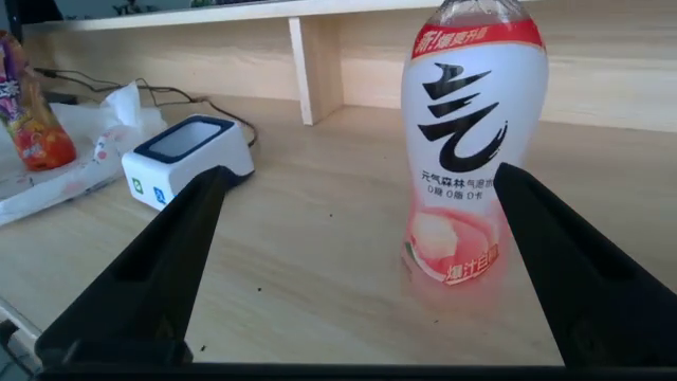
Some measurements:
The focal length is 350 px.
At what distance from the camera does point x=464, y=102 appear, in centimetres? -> It's roughly 15.2 cm from the lens.
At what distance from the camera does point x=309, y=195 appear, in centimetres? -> It's roughly 38.2 cm from the lens.
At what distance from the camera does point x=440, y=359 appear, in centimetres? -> It's roughly 21.2 cm from the lens.
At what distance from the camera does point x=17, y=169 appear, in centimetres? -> It's roughly 52.7 cm from the lens.
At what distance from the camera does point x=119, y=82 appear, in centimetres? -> It's roughly 98.7 cm from the lens.
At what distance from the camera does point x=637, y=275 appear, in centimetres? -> It's roughly 7.4 cm from the lens.
